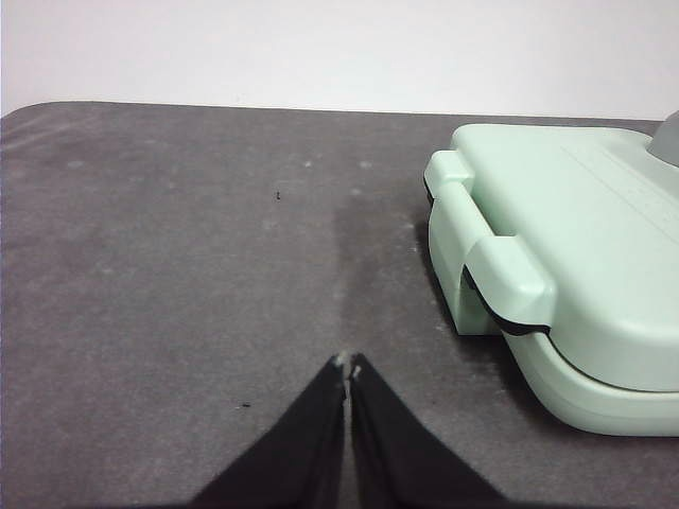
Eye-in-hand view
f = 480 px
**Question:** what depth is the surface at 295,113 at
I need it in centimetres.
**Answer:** 67.8cm.

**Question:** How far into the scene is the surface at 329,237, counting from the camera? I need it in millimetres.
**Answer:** 403mm.

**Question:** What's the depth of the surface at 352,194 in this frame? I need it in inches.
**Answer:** 18.6in.

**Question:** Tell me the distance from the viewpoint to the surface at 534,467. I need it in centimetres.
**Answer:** 23.3cm.

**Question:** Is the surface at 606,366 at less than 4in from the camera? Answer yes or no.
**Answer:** No.

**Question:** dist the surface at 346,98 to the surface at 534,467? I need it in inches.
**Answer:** 22.5in.

